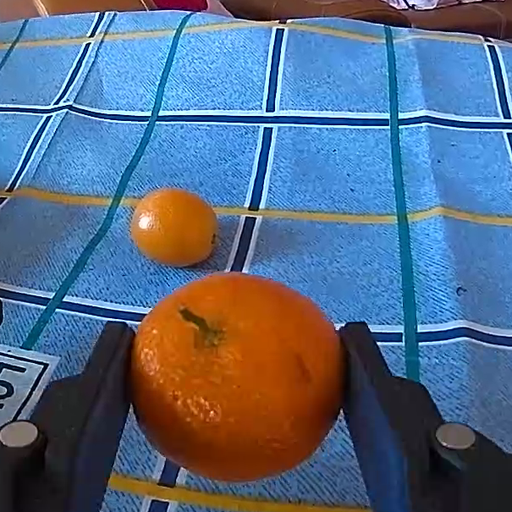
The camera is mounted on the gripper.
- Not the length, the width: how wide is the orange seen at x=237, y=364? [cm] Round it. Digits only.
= 4
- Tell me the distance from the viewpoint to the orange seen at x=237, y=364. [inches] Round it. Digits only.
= 4
